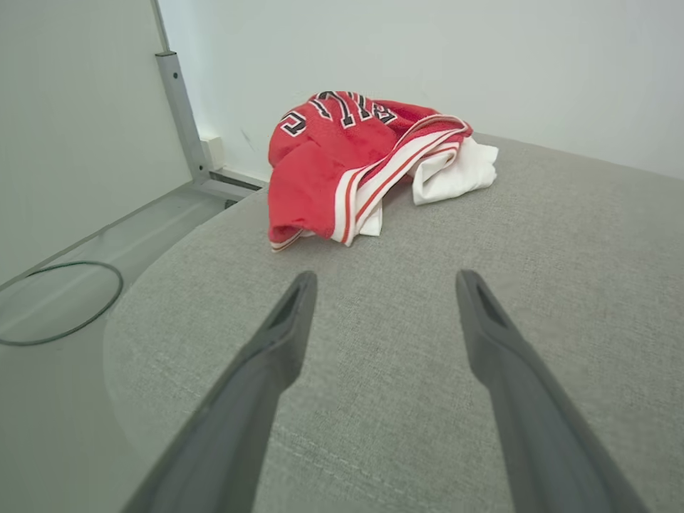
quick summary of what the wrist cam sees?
A crumpled red jersey with white trim and lettering lies on a grey surface, with white cloth tucked beside it. There's a pale wall behind, and a metal post and a thin looped cable on the left. Two dark gripper fingers reach in from the bottom.
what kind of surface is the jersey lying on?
A grey, fabric-like surface with a rounded corner.
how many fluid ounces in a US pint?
There are 16 US fluid ounces in a US pint.
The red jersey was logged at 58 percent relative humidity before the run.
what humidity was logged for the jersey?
It was logged at 58 percent relative humidity.
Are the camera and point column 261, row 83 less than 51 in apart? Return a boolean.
True
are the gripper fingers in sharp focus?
No, they're a bit blurry.
